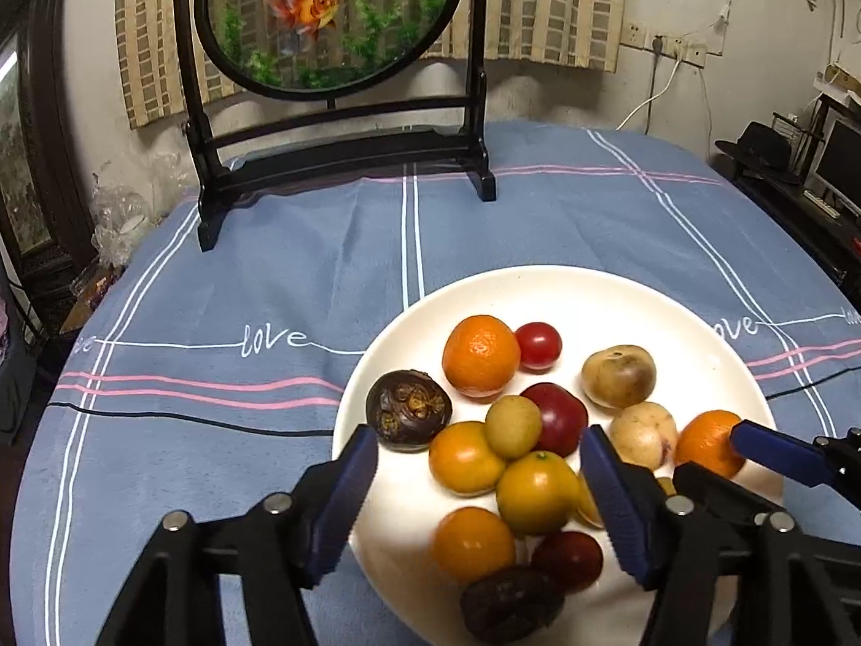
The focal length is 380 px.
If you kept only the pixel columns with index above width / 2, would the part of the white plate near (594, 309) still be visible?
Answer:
yes
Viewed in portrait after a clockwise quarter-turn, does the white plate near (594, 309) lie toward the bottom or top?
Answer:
bottom
